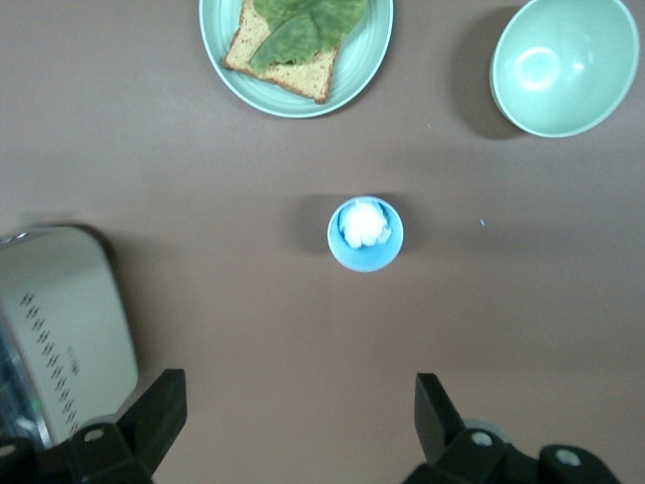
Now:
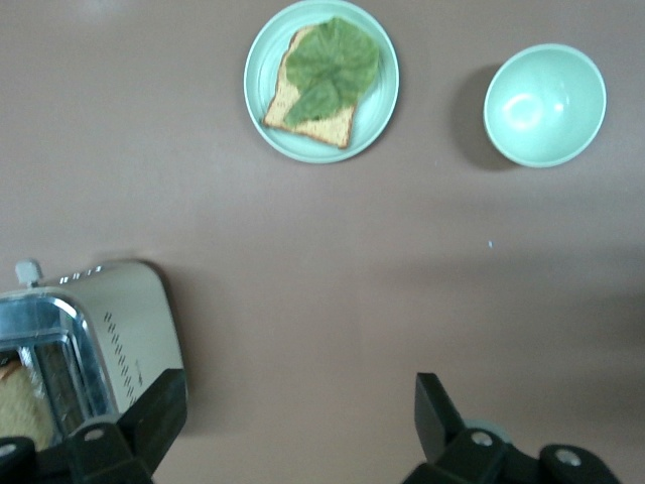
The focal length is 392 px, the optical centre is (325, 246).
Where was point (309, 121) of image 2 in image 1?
[281, 66]
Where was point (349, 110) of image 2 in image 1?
[330, 54]
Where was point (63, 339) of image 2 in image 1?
out of view
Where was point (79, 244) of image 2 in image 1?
[0, 202]
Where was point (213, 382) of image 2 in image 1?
[167, 362]
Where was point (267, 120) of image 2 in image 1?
[229, 61]
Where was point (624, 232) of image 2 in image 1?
[629, 216]
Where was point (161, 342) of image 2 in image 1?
[103, 321]
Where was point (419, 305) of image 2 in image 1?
[399, 286]
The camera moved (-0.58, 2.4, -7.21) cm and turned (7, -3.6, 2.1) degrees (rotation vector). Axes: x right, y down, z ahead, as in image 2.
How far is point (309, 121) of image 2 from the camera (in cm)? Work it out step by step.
Match in image 1: (281, 66)
Lens distortion: small
Without the rotation = (281, 66) rotated by (-7, 3.6, -2.1) degrees = (302, 123)
Disparity in x = 302 - 309 = -7 px, too small to triangulate
Depth by eye: about 50.2 cm
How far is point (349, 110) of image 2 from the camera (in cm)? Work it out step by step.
Match in image 1: (330, 54)
Lens distortion: small
Without the rotation = (330, 54) rotated by (-7, 3.6, -2.1) degrees = (348, 109)
Disparity in x = 348 - 349 = -1 px, too small to triangulate
Depth by eye: about 49.9 cm
